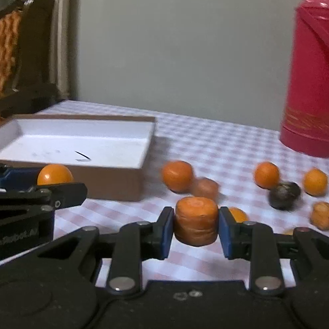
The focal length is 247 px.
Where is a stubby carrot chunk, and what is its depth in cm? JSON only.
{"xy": [196, 220], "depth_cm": 12.6}
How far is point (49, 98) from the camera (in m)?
0.715
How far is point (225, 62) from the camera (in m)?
0.588
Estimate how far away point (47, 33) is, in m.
0.654
